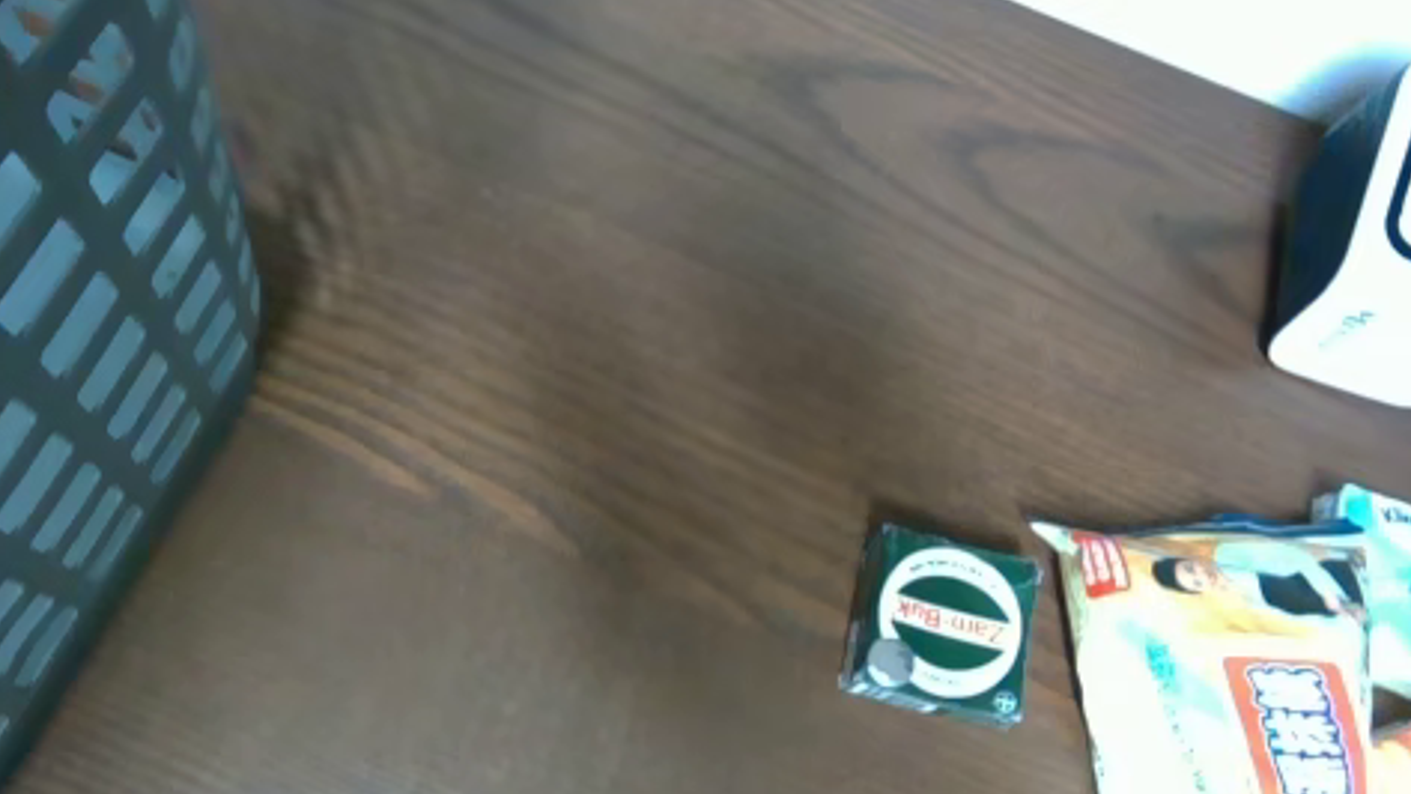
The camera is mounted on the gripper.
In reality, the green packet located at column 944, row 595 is 6.5 centimeters wide.
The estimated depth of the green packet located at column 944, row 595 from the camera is 35.8 centimeters.
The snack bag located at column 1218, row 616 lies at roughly 33.8 centimeters from the camera.
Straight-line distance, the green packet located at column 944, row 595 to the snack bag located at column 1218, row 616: 9.4 centimeters.
